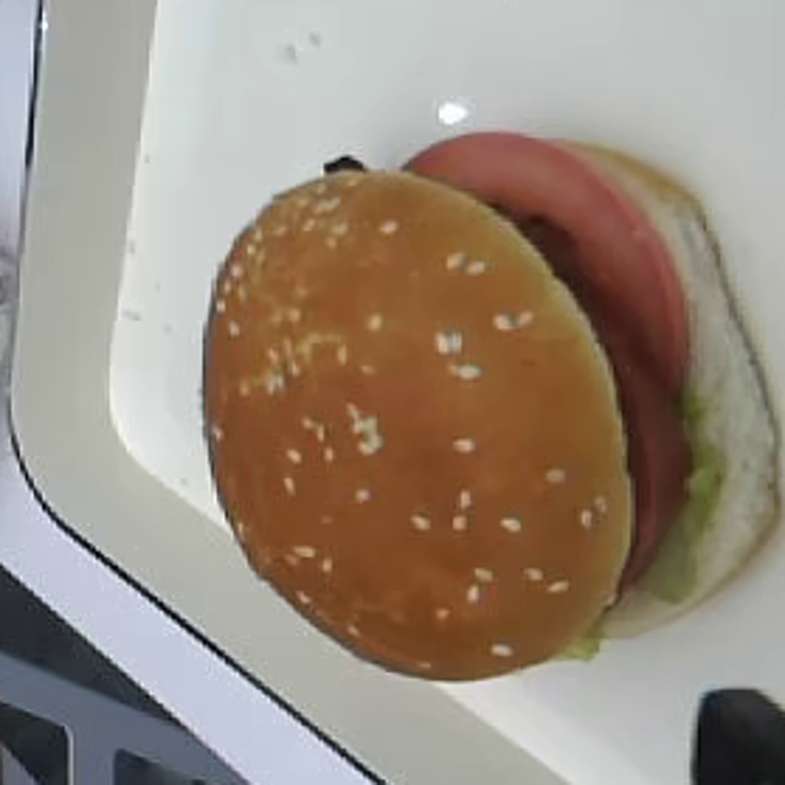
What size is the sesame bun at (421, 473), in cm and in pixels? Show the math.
True size ≈ 8.3 cm
Opposite edges: (372, 174), (456, 679)
Size in the image = √((456 - 372)² + (679 - 174)²) = 512 px
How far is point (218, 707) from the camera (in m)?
0.36
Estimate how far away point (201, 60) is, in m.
0.30
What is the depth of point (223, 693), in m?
0.35
